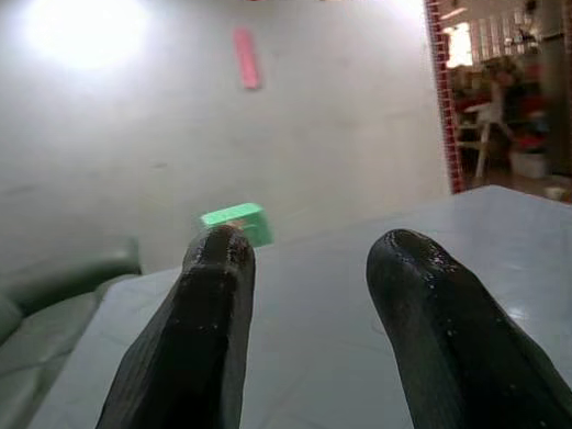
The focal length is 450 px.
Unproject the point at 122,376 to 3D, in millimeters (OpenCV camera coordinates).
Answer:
(-23, 23, 62)

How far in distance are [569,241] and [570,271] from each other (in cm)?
10.5

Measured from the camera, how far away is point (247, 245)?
10.2 cm

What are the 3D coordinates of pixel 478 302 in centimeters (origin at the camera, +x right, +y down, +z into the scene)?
(3.0, 1.4, 7.1)

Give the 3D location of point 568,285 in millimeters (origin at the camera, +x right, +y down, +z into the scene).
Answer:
(309, 78, 492)

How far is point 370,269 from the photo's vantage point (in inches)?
3.97

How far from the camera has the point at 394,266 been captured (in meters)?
0.090

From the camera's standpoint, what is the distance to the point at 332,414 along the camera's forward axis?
370 millimetres

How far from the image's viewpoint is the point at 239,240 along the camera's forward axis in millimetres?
96

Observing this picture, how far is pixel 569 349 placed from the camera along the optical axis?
15.23 inches

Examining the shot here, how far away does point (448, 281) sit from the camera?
75mm

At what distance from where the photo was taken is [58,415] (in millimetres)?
462

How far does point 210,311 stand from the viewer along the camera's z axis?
0.217ft
